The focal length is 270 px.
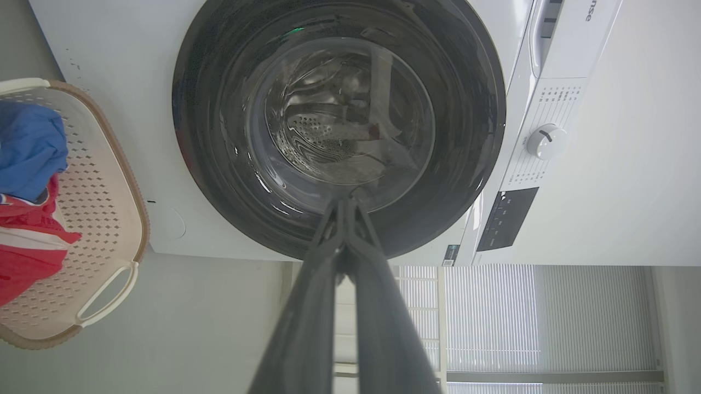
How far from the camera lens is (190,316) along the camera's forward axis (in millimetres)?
818

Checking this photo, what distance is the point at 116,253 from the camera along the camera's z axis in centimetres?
44.0

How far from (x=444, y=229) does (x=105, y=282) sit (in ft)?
1.816

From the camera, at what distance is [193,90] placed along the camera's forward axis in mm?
379

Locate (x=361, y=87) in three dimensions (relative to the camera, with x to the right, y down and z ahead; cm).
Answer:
(1.8, -16.5, 43.5)

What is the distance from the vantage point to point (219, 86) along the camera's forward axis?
14.96 inches

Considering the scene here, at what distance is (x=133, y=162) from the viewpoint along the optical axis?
494 millimetres

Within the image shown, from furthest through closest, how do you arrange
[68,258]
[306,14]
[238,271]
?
[238,271] → [68,258] → [306,14]

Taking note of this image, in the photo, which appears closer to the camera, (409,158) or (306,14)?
(306,14)

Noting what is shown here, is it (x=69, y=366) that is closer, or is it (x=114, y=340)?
(x=69, y=366)

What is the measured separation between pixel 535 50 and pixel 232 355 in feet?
4.433

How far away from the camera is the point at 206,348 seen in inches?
35.22

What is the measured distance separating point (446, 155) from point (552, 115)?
0.185m

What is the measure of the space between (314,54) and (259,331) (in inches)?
54.09

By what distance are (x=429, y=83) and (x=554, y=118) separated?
22.4 cm

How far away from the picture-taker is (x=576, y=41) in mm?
359

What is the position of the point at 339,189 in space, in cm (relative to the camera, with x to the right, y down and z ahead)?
(-2.1, 0.0, 53.8)

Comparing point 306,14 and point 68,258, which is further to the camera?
point 68,258

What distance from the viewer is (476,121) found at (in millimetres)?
381

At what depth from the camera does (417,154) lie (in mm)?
454

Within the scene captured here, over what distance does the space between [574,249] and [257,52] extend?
0.764m

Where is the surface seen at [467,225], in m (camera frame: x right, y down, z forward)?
(0.234, 0.073, 0.531)

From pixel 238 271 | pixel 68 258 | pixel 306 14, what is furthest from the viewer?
pixel 238 271
